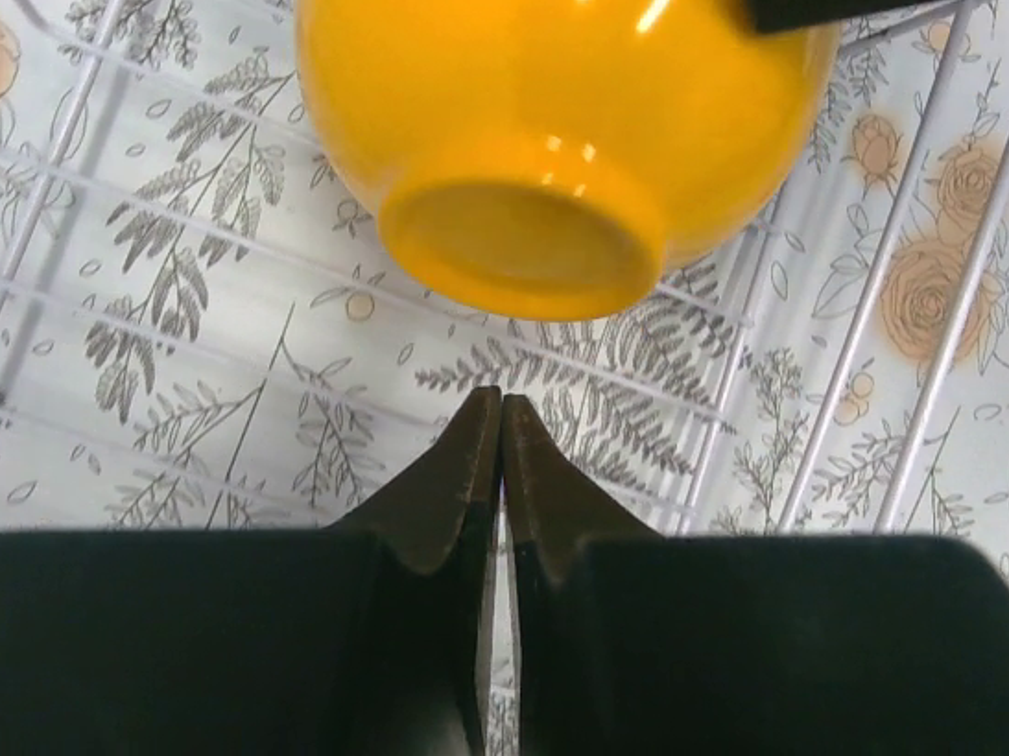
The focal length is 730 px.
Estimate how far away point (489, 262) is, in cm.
14.1
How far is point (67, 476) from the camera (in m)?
0.197
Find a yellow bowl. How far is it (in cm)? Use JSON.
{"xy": [552, 106], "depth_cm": 10.7}
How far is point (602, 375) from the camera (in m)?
0.221
